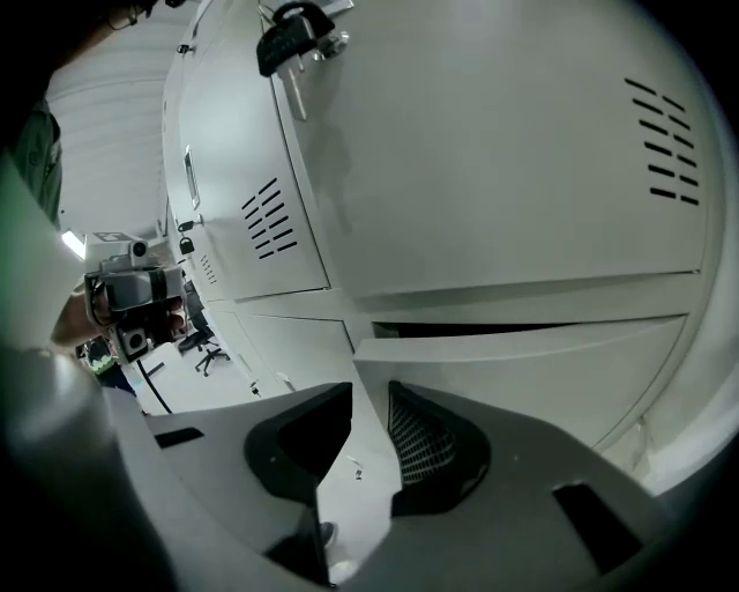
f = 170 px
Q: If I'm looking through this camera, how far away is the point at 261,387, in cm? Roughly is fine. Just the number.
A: 52
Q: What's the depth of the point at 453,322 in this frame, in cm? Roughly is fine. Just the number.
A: 10
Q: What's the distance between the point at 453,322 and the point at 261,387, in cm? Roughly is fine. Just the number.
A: 68
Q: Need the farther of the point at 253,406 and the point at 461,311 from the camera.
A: point at 461,311
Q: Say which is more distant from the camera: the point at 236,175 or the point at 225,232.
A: point at 225,232
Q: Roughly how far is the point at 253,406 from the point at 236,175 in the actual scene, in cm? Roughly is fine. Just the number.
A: 19
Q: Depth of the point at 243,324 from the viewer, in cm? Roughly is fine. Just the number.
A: 29
